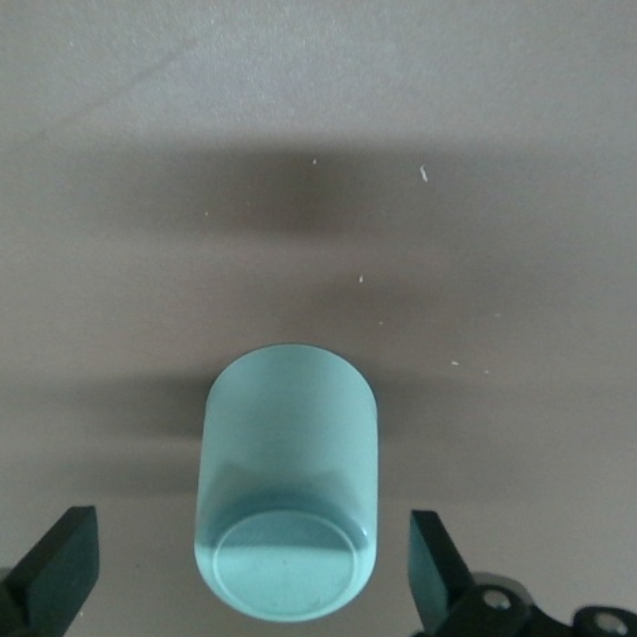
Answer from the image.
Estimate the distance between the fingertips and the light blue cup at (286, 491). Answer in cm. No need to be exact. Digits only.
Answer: 2
